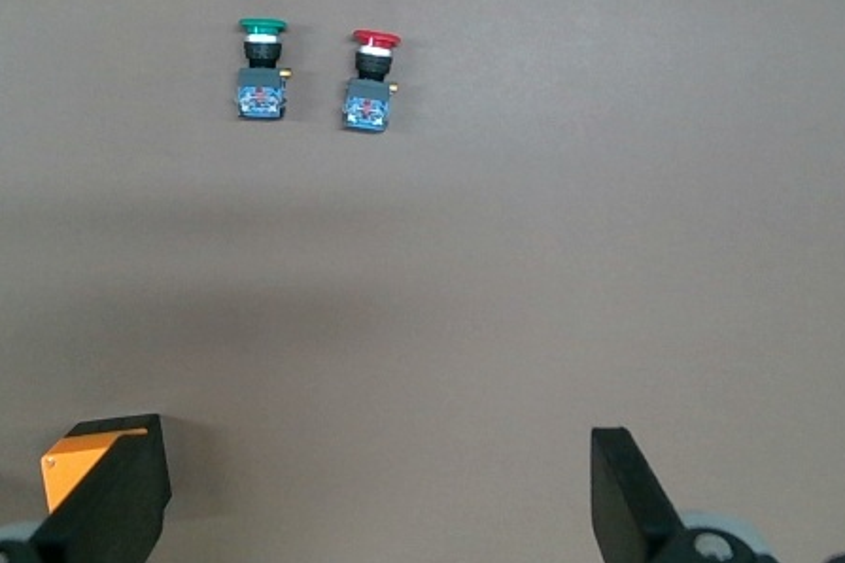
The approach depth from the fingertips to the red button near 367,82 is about 426 mm.
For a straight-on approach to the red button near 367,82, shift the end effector 30 mm to the left and 86 mm up.
